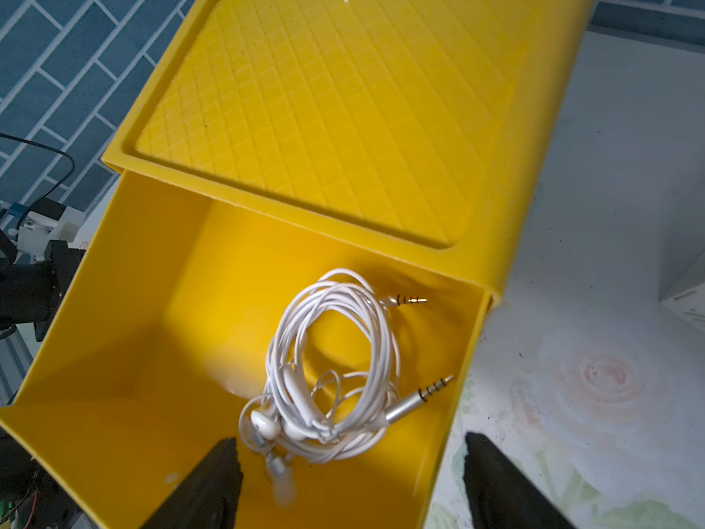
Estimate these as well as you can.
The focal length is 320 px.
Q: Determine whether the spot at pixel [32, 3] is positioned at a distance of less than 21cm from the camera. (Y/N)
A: N
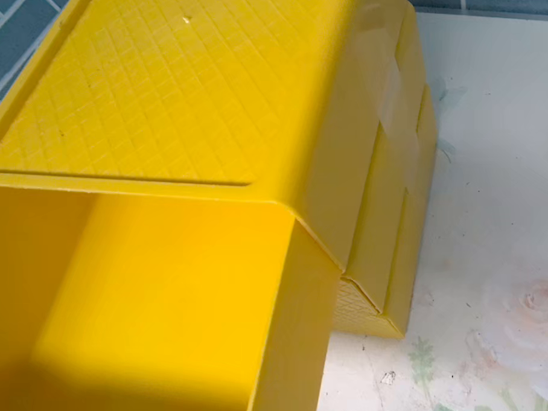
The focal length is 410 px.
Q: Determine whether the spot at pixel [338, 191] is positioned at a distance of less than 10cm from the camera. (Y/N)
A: N
